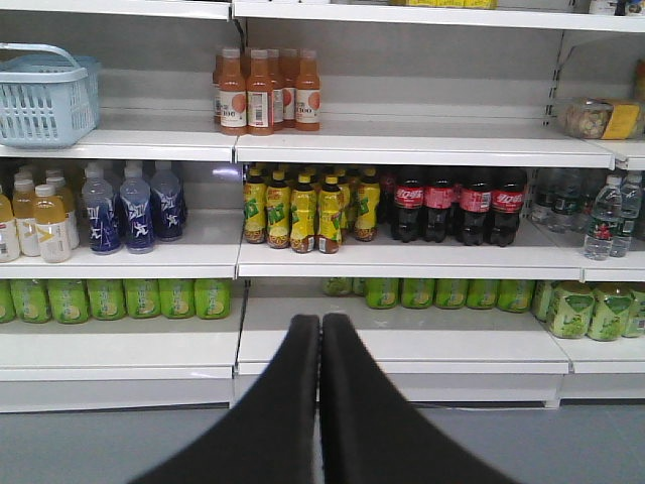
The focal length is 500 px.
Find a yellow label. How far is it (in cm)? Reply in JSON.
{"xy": [621, 123], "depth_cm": 112.0}
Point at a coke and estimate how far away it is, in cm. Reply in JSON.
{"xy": [507, 199], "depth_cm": 114.7}
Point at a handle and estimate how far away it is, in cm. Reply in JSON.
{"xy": [43, 47], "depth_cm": 97.9}
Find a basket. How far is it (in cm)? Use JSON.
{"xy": [47, 91], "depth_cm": 100.8}
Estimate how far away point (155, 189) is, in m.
1.306
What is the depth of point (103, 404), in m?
1.336
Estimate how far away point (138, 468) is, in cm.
118.1
